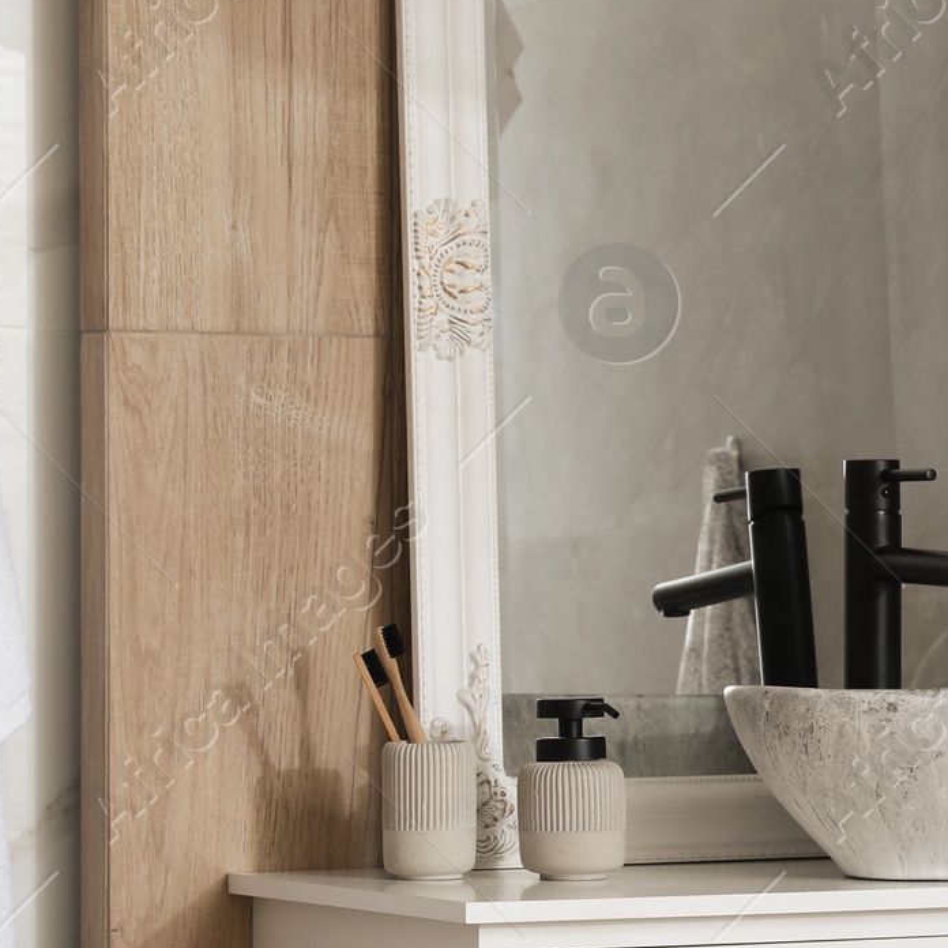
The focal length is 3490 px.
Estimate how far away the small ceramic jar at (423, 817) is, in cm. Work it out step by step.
Endpoints: (427, 739), (427, 878)
Physical size: about 10.5 cm
Apparent size = 878 - 739 = 139 px
Distance from the camera = focal length * physical size / apparent size = 3490 * 10.5 / 139 = 263.6 cm
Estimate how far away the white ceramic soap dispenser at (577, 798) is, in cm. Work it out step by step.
Endpoints: (571, 697), (571, 877)
Physical size: about 13.5 cm
Apparent size = 877 - 697 = 180 px
Distance from the camera = focal length * physical size / apparent size = 3490 * 13.5 / 180 = 261.8 cm
